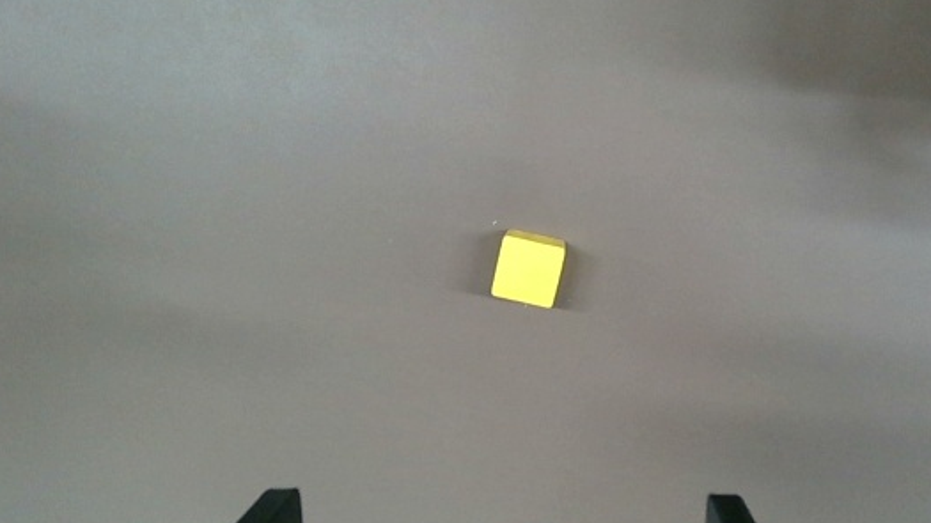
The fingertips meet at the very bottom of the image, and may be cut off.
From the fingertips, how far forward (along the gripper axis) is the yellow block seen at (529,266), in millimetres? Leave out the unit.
376
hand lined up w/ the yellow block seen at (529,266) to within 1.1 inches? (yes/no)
Yes
